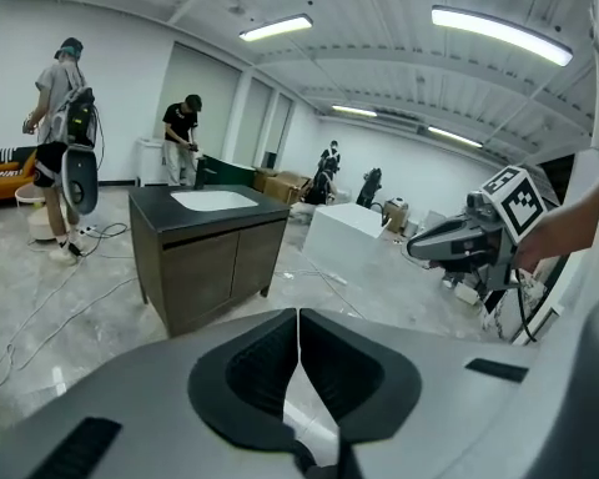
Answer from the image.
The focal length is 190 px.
Depth of pixel 456,144 minus depth of pixel 382,257?
0.64 metres
Give me the depth of pixel 151,154.
2.17 metres
Is pixel 413,100 at less than 2 metres from the camera? Answer yes or no.
no
Which of pixel 342,235 and pixel 417,278 is at the greater distance from the camera?
pixel 417,278
How far back from the lens is pixel 184,104?
1.97 metres
